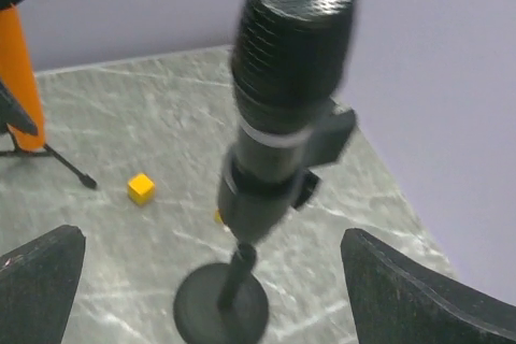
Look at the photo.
Which side of the jaws is the small yellow cube near (141, 187) on in the picture, left or right?
left
Should the gripper move to the right or to the left in order to pull away from the microphone near (290, 48)?
left
If someone slid the small yellow cube near (141, 187) over to the microphone near (290, 48), would it travel up or down in the frame?
up
The microphone near (290, 48) is the goal; which way does the small yellow cube near (141, 187) move relative to the camera: farther or closer?
closer
